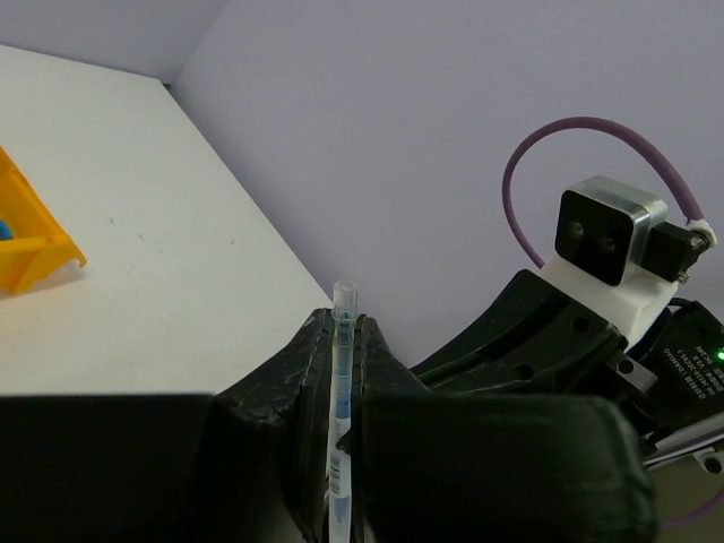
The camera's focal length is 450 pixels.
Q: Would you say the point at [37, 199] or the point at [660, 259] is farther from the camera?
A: point at [37, 199]
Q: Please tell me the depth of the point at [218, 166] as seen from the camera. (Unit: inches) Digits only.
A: 30.6
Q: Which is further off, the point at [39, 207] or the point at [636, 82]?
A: point at [636, 82]
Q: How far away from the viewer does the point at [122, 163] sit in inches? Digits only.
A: 23.9
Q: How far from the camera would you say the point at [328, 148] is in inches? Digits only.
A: 29.9
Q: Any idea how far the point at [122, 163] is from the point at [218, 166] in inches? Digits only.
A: 7.5
